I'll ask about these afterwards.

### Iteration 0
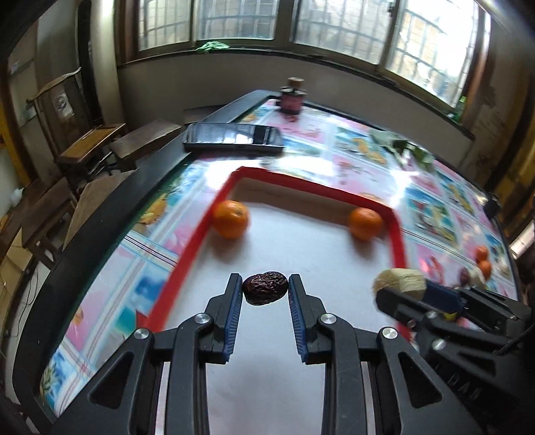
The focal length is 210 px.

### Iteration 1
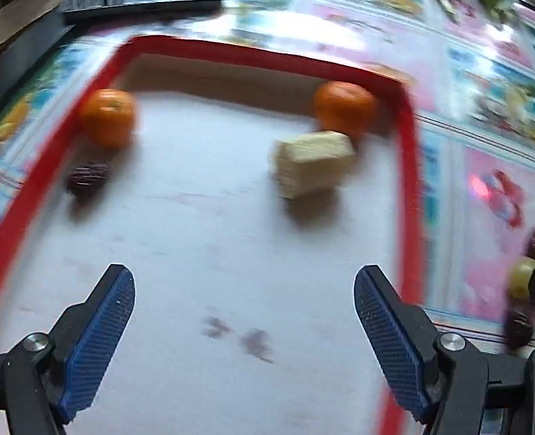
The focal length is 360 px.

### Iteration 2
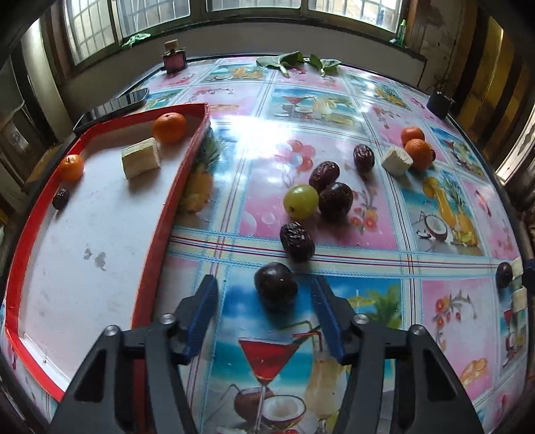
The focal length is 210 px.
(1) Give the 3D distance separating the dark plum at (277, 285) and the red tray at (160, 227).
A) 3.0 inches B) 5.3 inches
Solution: A
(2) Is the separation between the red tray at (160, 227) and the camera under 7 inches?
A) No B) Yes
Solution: B
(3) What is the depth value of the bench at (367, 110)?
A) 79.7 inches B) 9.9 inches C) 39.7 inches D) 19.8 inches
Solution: B
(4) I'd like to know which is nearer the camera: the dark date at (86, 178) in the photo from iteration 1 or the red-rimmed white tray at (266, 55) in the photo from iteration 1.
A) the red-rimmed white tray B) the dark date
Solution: B
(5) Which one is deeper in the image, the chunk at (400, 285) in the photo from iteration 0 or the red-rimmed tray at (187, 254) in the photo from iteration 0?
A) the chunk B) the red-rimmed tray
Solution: B
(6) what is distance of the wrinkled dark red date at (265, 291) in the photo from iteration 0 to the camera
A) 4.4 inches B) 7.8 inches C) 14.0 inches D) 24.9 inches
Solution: A
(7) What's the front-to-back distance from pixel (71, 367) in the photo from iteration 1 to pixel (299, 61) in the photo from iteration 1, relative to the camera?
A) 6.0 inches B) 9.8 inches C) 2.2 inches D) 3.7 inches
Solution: A
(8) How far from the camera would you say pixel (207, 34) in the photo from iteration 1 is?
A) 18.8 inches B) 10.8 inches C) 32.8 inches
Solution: B
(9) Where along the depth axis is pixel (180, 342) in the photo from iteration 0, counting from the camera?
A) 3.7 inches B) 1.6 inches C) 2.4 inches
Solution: C
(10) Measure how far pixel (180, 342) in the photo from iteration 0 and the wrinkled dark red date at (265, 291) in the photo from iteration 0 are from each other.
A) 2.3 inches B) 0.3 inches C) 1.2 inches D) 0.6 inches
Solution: A
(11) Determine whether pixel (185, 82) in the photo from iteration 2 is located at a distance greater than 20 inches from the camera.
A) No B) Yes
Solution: A
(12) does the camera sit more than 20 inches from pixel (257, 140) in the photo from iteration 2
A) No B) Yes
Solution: A
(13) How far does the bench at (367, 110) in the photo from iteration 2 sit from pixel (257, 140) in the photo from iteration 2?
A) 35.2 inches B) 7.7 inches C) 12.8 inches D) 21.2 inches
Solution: B
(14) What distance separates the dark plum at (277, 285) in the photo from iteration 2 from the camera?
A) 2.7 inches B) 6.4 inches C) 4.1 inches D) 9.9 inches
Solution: C
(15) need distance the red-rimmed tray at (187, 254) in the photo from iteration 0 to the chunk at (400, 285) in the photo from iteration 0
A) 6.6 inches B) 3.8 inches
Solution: A
